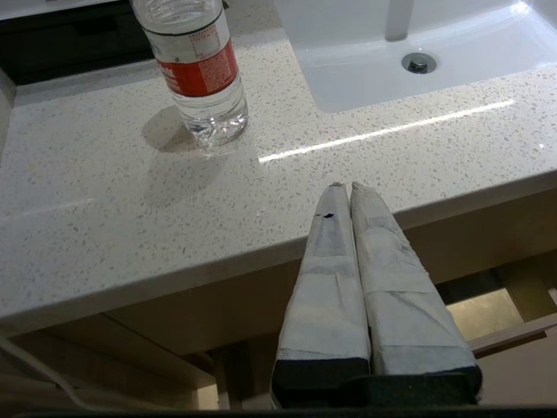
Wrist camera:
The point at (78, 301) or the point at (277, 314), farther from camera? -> the point at (277, 314)
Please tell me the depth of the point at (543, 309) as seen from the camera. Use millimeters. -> 744mm
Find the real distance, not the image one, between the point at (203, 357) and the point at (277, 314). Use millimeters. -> 256mm
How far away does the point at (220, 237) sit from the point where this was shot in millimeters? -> 326mm
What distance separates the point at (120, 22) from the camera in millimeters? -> 426mm
